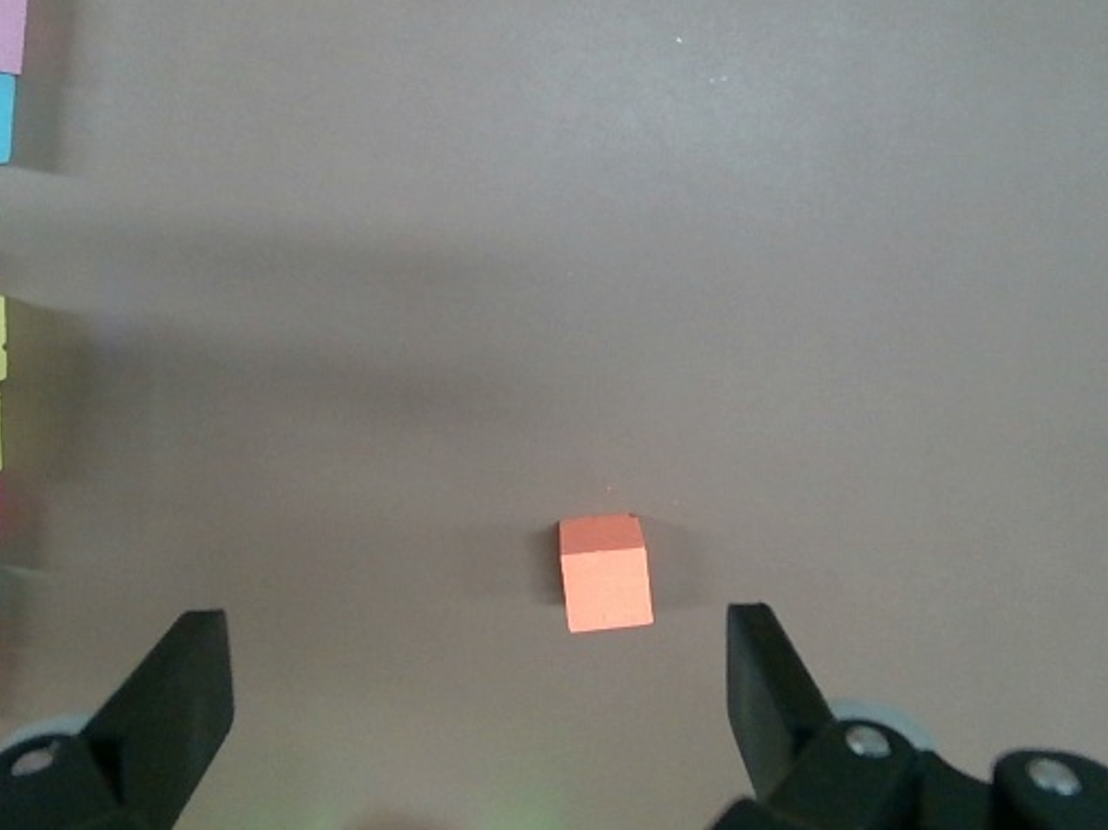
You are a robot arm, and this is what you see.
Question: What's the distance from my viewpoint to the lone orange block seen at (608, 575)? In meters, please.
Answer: approximately 0.588 m

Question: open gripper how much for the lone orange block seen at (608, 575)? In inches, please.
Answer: approximately 2.5 in

